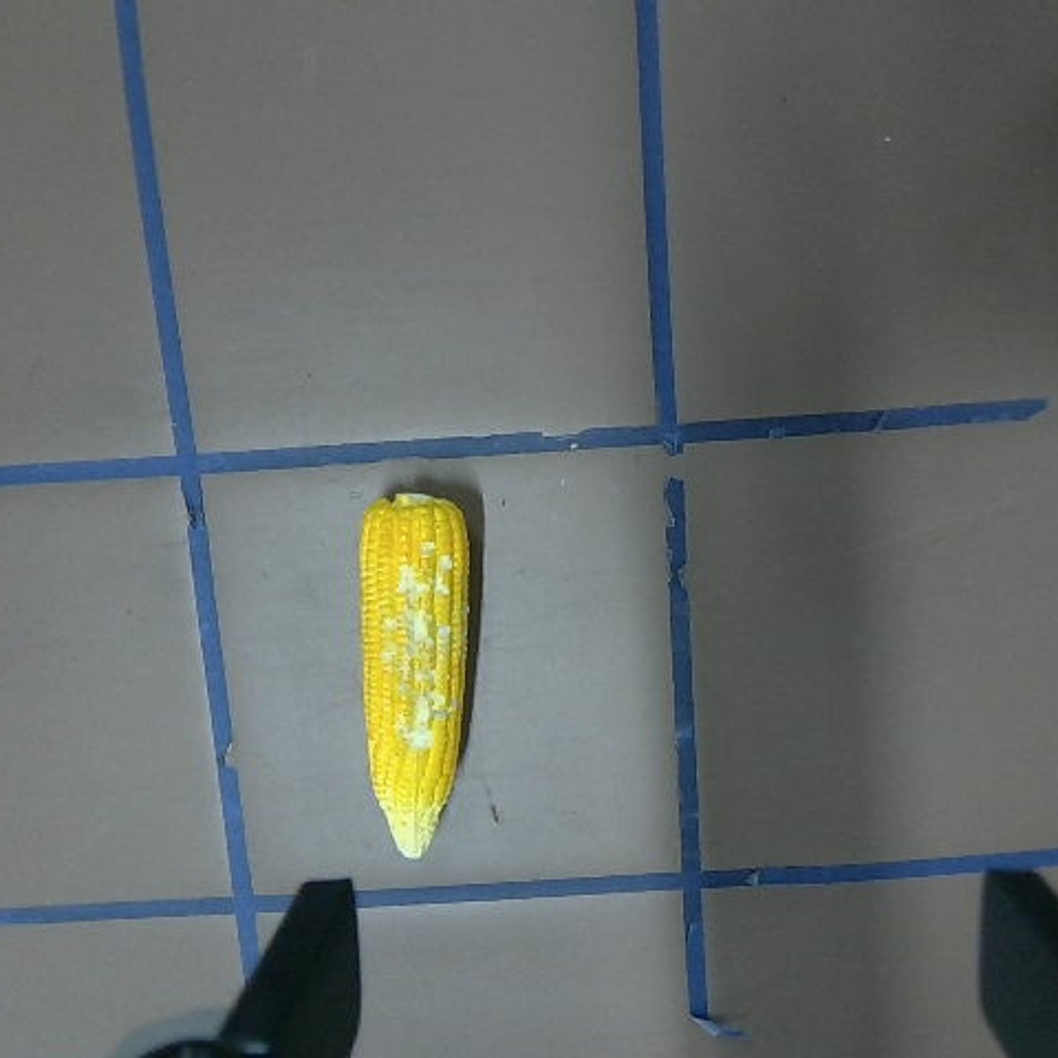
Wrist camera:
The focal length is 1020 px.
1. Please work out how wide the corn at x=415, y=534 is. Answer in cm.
I'd say 4.7 cm.
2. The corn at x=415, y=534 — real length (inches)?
It's about 7.2 in long.
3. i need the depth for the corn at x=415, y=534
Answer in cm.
Around 46.9 cm.
